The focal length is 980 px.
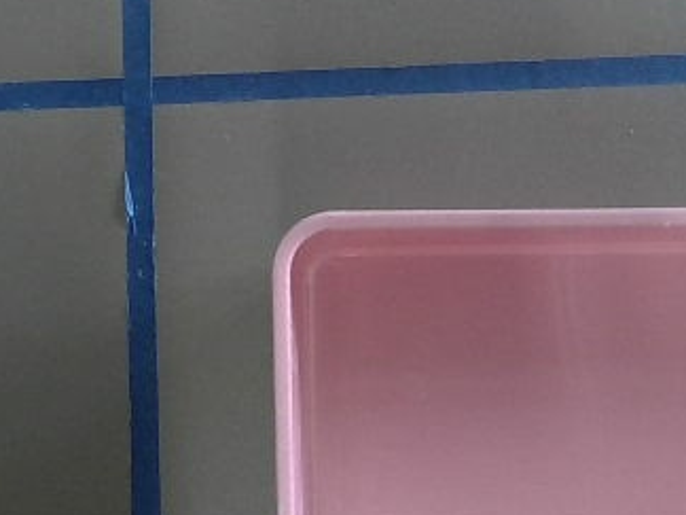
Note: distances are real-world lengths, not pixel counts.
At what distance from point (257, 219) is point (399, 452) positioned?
9.3cm

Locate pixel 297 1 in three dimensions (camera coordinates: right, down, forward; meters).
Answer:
(-0.016, -0.091, 0.342)

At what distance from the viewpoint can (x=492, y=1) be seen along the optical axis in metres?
0.346

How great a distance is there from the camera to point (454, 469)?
1.135ft

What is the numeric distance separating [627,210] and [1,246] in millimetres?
216

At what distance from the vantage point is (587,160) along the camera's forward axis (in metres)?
0.349

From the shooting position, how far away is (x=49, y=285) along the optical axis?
0.339m

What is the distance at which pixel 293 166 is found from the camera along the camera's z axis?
1.126ft

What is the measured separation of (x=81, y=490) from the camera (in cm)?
34.1

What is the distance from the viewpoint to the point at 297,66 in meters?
0.343

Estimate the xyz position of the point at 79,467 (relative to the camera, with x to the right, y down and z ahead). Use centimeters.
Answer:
(-9.2, 7.3, 34.1)

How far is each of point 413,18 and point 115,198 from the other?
12.3cm

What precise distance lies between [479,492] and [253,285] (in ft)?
0.339

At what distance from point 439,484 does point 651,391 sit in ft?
0.256

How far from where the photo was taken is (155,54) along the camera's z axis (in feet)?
1.114

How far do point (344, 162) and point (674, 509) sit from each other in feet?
0.524

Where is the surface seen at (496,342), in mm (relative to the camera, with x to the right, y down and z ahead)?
(52, 28, 346)

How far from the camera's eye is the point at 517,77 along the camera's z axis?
1.139ft
